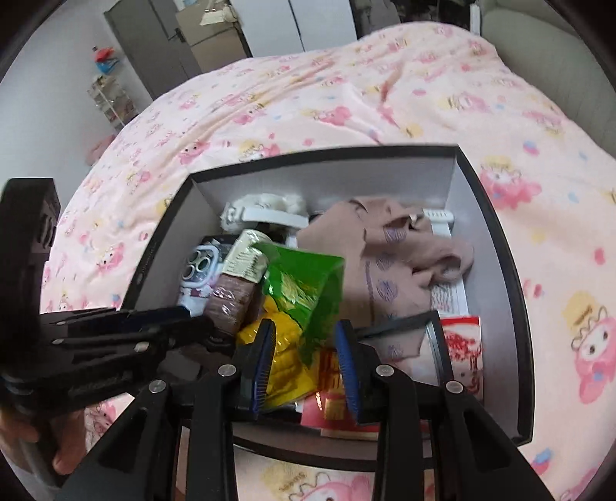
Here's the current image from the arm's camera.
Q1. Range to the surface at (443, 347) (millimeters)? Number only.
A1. 135

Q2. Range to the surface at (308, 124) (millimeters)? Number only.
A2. 384

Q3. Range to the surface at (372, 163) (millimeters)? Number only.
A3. 206

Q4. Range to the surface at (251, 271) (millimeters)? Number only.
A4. 187

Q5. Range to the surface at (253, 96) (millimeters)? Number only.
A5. 525

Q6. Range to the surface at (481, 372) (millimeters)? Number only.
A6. 125

